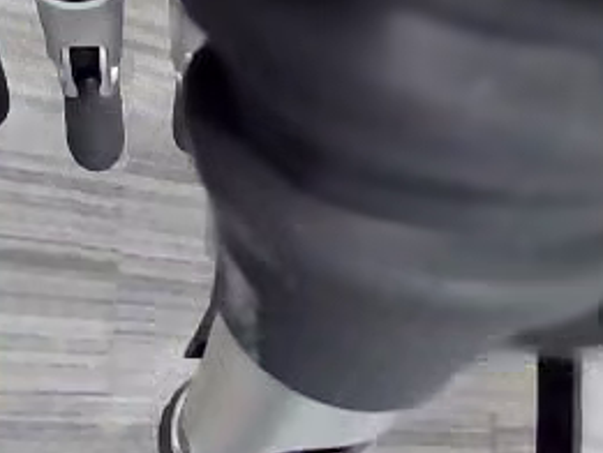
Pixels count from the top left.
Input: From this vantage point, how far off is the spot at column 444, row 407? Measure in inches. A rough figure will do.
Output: 33
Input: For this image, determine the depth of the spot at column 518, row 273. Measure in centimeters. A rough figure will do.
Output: 7
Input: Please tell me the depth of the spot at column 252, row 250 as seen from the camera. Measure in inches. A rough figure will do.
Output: 3
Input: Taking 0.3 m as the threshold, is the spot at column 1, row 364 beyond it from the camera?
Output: yes
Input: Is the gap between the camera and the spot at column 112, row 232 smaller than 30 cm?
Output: no
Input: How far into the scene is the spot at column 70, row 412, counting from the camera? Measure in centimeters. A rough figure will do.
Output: 58
